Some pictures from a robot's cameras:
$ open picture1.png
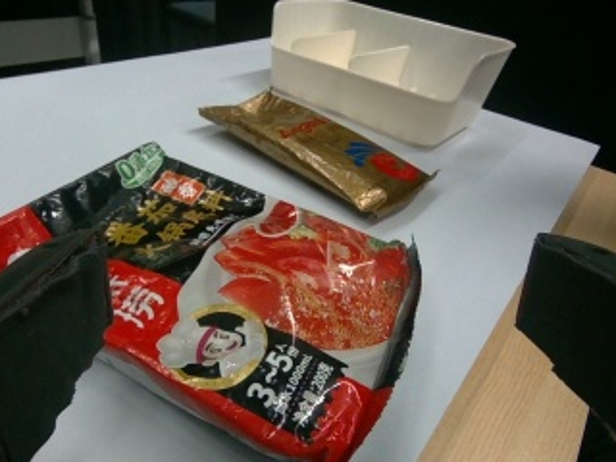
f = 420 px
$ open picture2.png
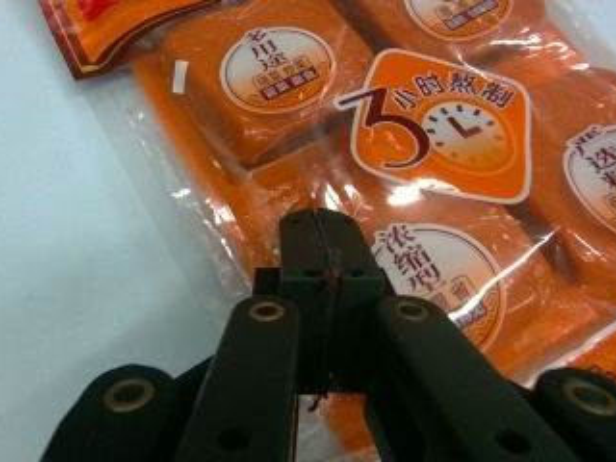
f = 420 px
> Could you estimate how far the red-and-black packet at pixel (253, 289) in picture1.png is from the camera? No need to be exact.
About 0.18 meters
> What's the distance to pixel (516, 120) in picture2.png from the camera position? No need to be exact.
About 0.13 meters
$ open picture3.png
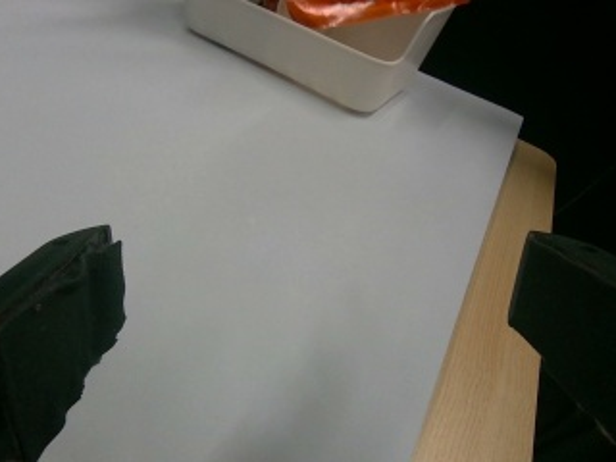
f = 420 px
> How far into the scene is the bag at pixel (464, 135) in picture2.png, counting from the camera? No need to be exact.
About 0.12 meters
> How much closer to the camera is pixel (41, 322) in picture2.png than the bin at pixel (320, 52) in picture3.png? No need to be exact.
0.23 meters
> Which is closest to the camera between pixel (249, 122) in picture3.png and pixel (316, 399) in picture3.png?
Pixel (316, 399) in picture3.png
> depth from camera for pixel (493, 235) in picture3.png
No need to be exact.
About 0.33 meters
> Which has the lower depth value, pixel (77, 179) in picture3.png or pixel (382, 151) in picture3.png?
Pixel (77, 179) in picture3.png
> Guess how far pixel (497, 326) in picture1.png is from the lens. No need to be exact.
About 0.26 meters
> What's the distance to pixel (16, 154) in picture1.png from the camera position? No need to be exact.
About 0.30 meters
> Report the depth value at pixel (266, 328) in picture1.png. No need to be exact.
About 0.16 meters
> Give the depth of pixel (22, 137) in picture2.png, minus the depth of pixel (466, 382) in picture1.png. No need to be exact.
-0.09 meters
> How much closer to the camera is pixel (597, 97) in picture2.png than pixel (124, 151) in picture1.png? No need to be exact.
0.19 meters
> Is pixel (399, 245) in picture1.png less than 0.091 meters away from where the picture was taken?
No
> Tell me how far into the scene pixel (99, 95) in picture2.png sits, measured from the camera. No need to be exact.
About 0.15 meters
